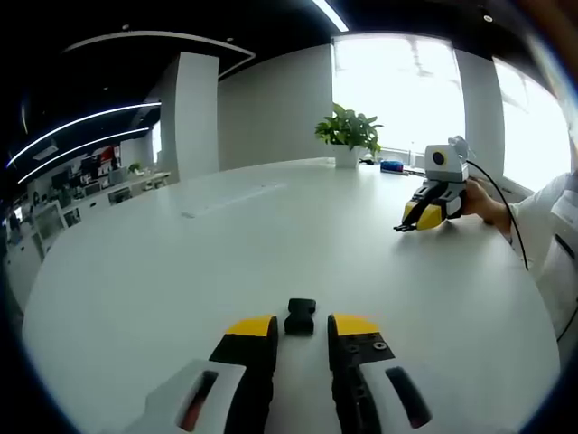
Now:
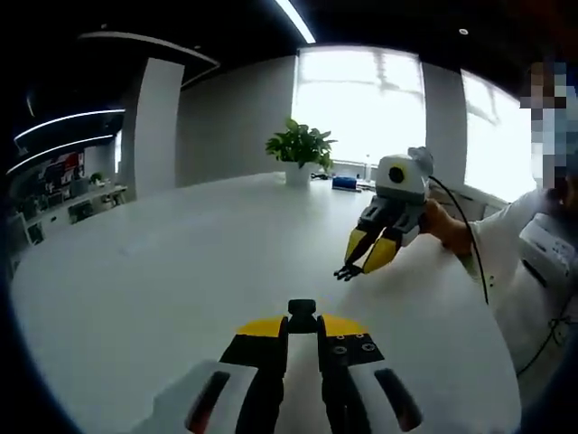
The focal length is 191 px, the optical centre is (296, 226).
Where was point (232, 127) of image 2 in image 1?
[273, 114]
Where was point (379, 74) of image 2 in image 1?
[415, 62]
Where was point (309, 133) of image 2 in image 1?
[356, 117]
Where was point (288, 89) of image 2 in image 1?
[326, 77]
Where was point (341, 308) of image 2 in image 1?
[413, 259]
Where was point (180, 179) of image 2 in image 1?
[223, 165]
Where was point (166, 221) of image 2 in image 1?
[228, 195]
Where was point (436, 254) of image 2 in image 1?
[481, 231]
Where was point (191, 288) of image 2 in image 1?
[274, 242]
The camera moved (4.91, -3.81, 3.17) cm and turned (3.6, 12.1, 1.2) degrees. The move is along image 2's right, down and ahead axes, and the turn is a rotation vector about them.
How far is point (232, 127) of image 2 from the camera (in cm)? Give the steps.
Match in image 1: (273, 114)
Lens distortion: too large to triangulate
Depth ≈ 249.1 cm
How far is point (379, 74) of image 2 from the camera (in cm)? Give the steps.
Match in image 1: (415, 62)
Lens distortion: too large to triangulate
Depth ≈ 167.4 cm
